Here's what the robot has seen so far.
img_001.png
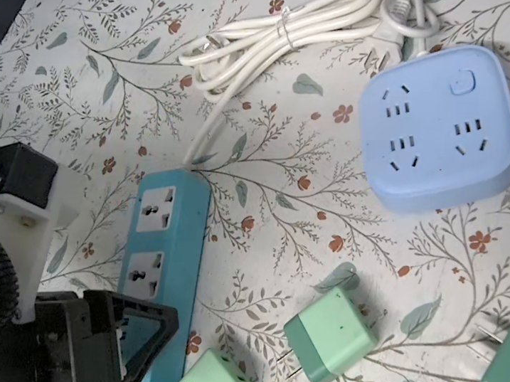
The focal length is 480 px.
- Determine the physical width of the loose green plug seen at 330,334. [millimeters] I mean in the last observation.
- 47 mm
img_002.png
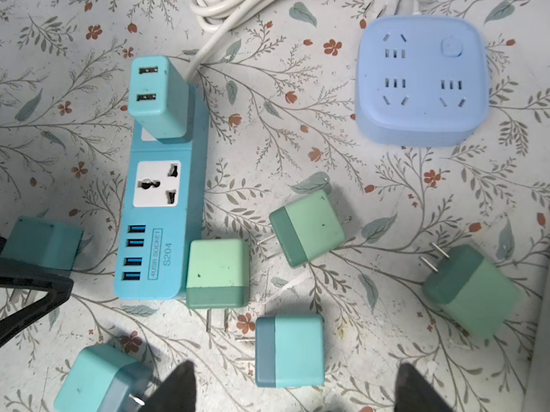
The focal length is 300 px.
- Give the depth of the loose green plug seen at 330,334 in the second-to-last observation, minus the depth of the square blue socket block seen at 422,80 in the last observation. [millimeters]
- 59 mm
